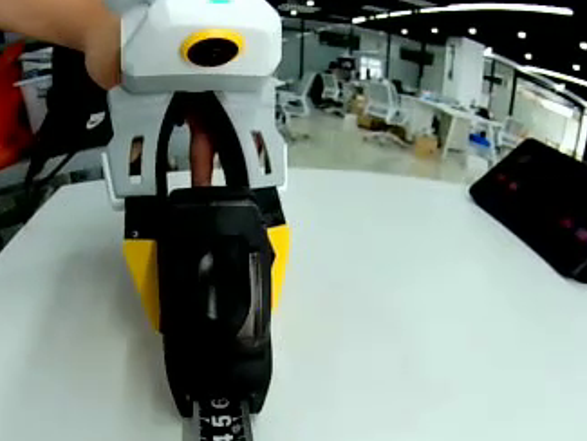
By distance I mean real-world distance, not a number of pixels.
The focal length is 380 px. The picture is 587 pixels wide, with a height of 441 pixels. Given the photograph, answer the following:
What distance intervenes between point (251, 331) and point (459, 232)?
0.326 meters

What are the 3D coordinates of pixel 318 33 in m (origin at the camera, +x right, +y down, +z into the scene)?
(0.466, -2.831, 5.264)

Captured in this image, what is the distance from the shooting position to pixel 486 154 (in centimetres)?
430.6

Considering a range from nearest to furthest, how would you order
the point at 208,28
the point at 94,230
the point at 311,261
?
the point at 208,28
the point at 311,261
the point at 94,230

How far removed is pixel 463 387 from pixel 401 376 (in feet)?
0.126

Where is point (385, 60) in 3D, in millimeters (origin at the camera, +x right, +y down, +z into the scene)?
(1434, -2478, 5372)

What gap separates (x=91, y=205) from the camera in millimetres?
392

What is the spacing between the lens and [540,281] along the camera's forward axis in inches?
12.58

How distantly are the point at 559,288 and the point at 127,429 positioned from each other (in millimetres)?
387

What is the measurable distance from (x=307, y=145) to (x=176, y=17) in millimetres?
3748

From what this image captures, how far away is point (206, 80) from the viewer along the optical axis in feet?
0.555

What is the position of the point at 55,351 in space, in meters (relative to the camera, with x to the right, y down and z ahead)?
(-0.136, 0.069, 0.178)

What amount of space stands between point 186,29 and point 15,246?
0.942ft

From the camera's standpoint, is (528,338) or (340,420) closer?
(340,420)

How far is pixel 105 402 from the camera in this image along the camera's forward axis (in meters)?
0.152

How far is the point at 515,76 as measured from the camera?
188.24 inches

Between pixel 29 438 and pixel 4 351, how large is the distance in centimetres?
7.6

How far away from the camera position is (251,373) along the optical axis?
14.4 cm

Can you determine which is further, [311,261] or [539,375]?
[311,261]

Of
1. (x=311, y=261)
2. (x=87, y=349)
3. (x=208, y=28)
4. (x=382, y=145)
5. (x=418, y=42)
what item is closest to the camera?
(x=208, y=28)

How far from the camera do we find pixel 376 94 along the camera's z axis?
15.989 feet

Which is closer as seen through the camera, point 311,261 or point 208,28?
point 208,28

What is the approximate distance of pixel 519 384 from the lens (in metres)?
0.190
